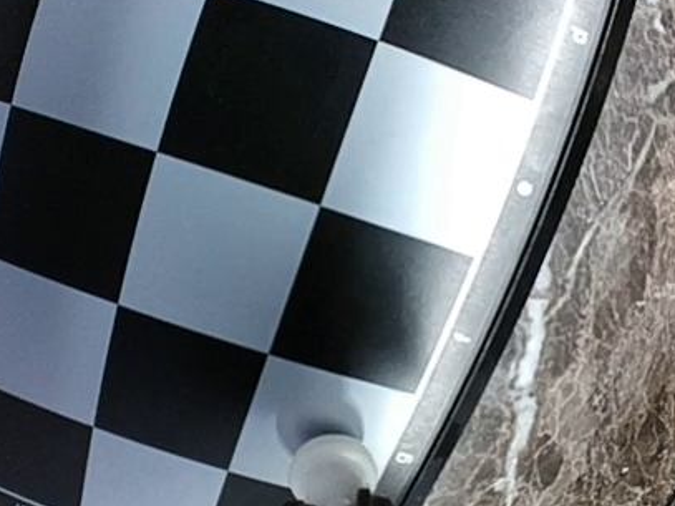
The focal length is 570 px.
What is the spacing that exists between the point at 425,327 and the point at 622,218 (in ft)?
0.190

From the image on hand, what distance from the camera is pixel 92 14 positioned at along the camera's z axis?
0.091 meters

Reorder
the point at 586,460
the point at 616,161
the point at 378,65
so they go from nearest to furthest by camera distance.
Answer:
1. the point at 378,65
2. the point at 616,161
3. the point at 586,460

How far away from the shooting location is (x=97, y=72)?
3.69 inches

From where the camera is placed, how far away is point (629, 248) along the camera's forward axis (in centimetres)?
12.8

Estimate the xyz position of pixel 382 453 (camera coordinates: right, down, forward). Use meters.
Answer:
(0.010, 0.044, 0.120)

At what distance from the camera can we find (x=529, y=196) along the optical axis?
4.15 inches

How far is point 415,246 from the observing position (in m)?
0.107

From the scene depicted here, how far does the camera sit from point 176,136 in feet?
0.322

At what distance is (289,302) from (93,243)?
4.0 cm

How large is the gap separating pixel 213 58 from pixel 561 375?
0.111 meters

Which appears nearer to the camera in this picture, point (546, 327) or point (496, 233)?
point (496, 233)

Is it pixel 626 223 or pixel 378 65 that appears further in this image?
pixel 626 223

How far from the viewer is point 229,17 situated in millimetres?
93

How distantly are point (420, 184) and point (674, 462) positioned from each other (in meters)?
0.129

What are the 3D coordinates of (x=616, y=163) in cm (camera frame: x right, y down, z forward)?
(6.6, -2.0, 12.2)

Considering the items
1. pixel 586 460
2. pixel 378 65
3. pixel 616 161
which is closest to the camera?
pixel 378 65

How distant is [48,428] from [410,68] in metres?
0.109

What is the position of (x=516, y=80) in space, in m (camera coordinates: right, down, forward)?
(0.033, -0.032, 0.099)

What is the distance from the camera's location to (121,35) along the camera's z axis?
0.092m

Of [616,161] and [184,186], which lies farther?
[616,161]

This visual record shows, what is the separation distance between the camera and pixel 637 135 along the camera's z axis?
4.73 inches
